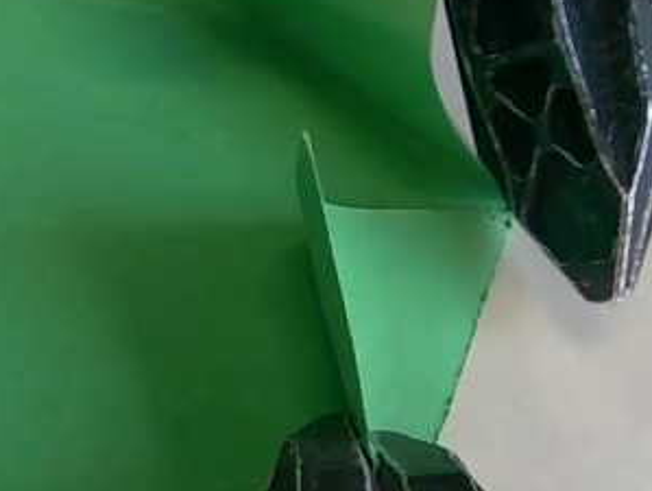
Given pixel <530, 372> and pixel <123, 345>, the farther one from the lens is pixel <530, 372>.
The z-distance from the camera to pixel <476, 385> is 122mm.
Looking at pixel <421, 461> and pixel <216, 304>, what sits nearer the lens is pixel <421, 461>.
